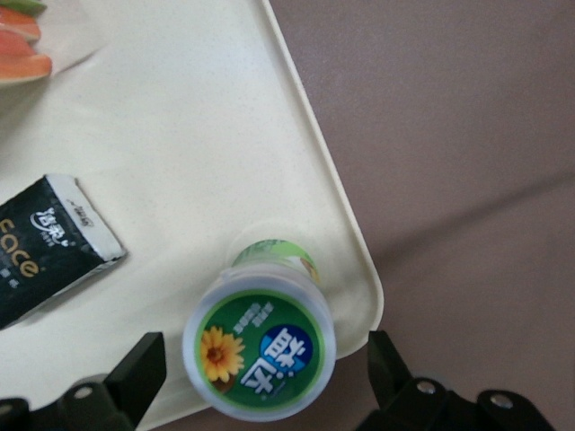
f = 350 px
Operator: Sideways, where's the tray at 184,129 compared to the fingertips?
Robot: My estimate is 5.0cm left.
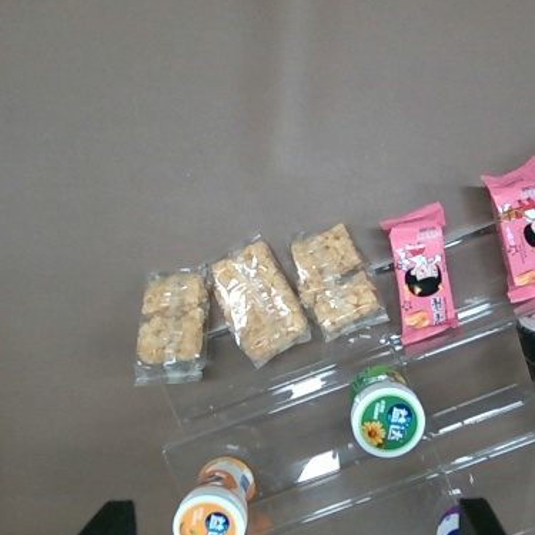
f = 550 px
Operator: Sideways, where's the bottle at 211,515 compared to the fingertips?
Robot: My estimate is 8.7cm left.
